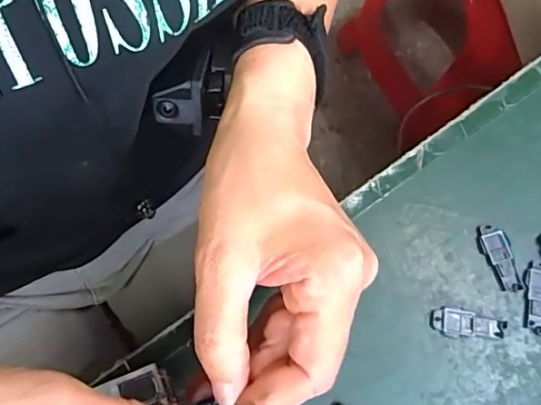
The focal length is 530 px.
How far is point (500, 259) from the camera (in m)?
0.298
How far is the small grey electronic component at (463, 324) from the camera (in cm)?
29.0
